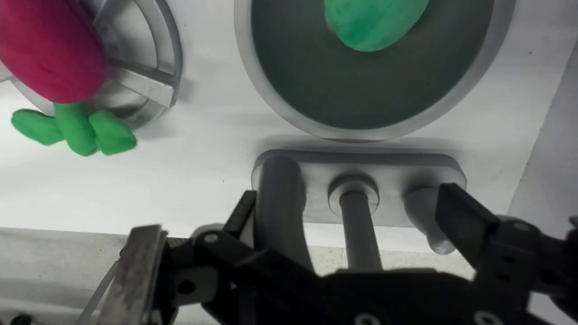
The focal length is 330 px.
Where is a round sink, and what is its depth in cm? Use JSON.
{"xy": [361, 115], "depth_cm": 23.3}
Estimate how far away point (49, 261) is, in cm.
125.0
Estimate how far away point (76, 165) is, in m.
0.29
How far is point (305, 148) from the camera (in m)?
0.26
